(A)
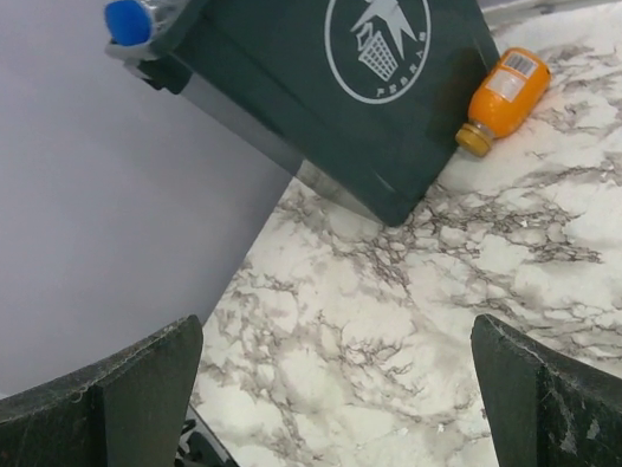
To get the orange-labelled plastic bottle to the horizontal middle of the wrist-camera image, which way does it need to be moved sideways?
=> left
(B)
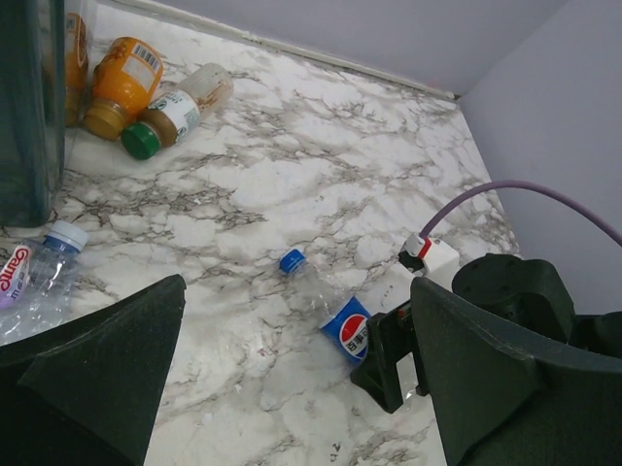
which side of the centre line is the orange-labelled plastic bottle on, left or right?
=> left
